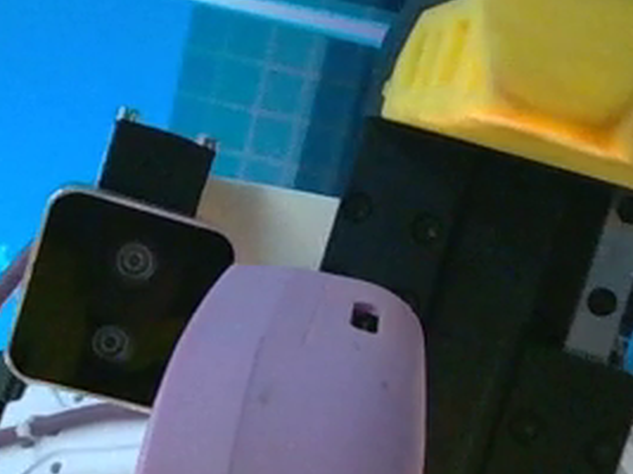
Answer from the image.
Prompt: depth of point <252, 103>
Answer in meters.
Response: Depth: 0.750 m.

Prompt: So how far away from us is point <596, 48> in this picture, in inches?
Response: It's 4.7 in away.

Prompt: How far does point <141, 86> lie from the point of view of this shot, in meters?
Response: I'd estimate 0.747 m.

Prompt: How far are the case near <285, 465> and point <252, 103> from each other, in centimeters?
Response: About 68.4 cm.

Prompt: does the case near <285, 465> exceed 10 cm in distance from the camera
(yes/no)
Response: no

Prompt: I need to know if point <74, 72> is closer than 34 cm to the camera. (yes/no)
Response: no

